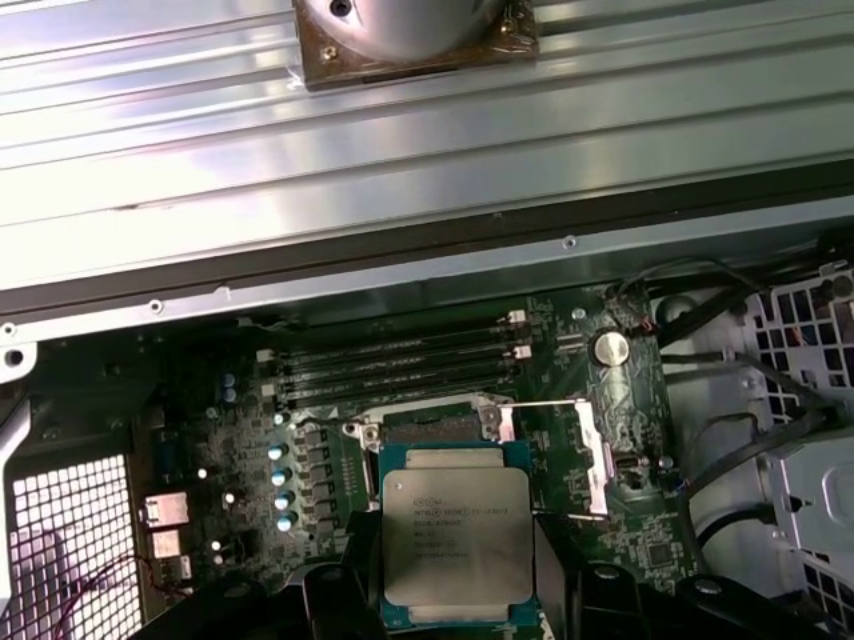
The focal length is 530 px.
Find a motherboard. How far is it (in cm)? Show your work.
Position in the image: (286, 412)
Opposite edges: (151, 440), (672, 438)
Size in pixels = √((672 − 151)² + (440 − 438)²) = 521 px
Real size ≈ 30.7 cm
Distance = focal length × real size / size in pixels = 530 × 30.7 / 521 = 31.2 cm
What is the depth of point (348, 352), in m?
0.319
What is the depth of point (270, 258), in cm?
17.4
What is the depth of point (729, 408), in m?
0.326
